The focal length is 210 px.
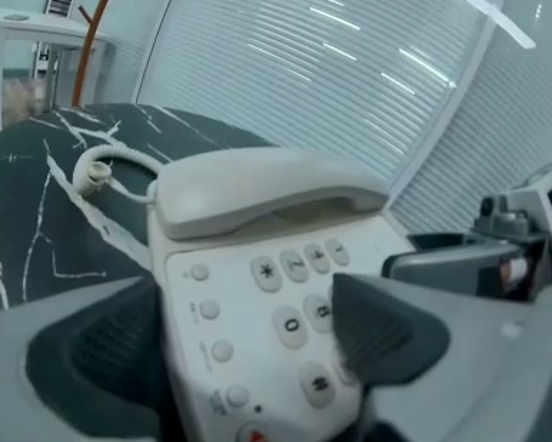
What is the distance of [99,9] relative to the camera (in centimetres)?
37.0

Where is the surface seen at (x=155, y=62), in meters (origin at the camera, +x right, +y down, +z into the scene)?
(-0.499, -0.663, 0.658)

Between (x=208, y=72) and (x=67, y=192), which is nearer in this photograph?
(x=67, y=192)

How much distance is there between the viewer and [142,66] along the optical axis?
66.3 cm

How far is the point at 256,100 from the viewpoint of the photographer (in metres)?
0.647

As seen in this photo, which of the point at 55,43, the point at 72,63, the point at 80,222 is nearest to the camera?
the point at 80,222

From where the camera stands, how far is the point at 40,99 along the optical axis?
2.922 feet

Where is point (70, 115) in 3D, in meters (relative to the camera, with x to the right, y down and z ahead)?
(-0.300, -0.144, 0.204)

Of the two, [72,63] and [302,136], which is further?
[72,63]

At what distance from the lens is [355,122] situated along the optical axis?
1.987 ft

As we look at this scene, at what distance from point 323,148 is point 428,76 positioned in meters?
0.388

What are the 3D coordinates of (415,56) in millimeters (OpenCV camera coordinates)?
(430, -443, 473)

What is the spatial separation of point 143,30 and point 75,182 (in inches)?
39.21

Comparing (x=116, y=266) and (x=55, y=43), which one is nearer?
(x=116, y=266)

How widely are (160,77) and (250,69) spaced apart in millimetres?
420

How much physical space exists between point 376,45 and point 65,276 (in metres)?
0.799

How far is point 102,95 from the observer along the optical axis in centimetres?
80.3

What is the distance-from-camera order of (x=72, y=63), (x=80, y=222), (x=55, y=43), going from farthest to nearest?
1. (x=72, y=63)
2. (x=55, y=43)
3. (x=80, y=222)

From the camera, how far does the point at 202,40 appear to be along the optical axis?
58.6 centimetres

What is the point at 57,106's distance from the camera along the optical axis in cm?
98.3

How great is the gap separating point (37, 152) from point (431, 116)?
0.856m

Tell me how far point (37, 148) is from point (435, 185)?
910 millimetres

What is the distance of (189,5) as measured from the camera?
0.523 m
